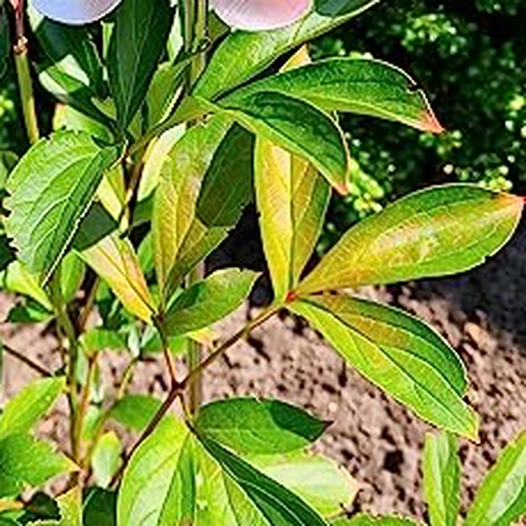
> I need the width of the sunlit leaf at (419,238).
Roughly 1.4in.
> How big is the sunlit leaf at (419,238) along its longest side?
Roughly 4.1in.
